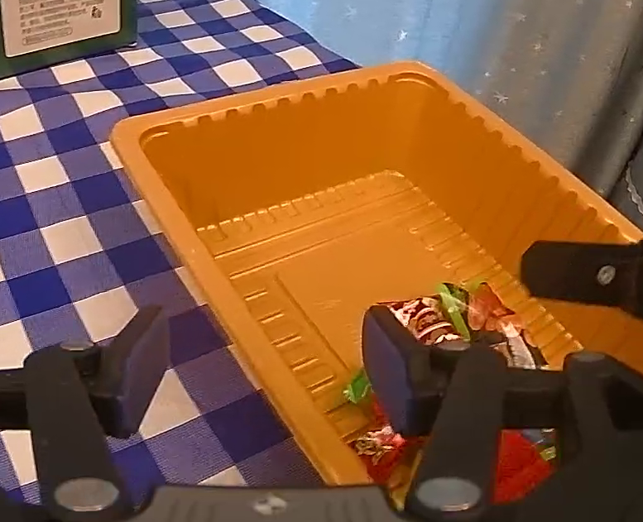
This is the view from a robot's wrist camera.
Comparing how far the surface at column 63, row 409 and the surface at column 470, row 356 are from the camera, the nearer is the surface at column 63, row 409.
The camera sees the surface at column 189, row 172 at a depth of 31.3 centimeters.
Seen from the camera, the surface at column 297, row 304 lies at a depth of 31.4 centimeters.
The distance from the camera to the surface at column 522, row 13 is 106.0 centimeters.
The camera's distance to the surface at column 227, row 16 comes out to 52.1 centimeters.
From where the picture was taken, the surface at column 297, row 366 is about 28.9 centimeters away.
